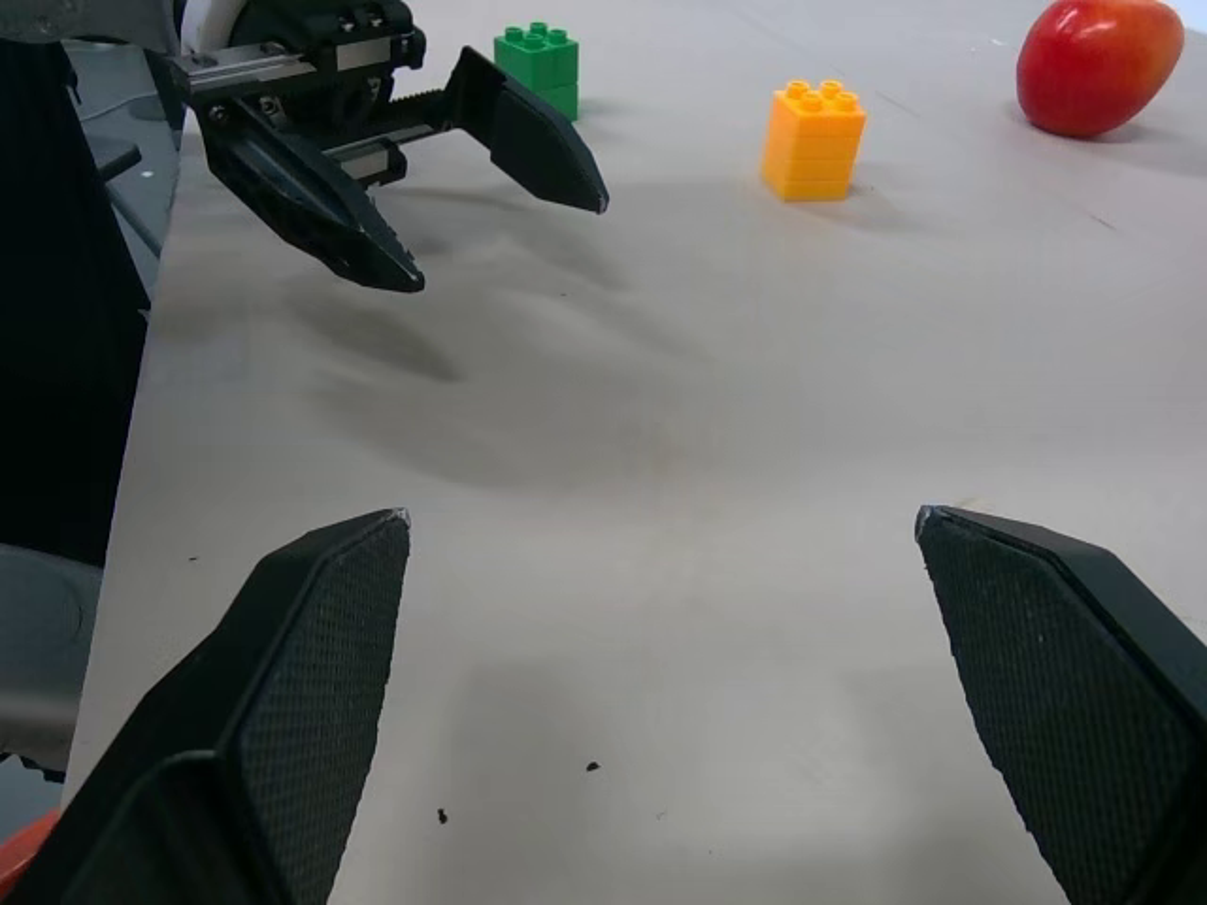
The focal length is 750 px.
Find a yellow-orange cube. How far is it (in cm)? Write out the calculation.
Location: (815, 138)
Edges: (804, 200), (822, 82)
Apparent span = sqrt((822 - 804)**2 + (200 - 82)**2) = 119 px
Actual span ~ 5.1 cm
Distance = focal length * actual span / apparent span = 750 * 5.1 / 119 = 32.1 cm
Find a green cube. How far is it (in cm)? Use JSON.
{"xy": [538, 68], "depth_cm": 36.0}
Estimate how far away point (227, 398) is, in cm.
21.6
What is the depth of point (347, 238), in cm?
19.3
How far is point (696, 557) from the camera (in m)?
0.177
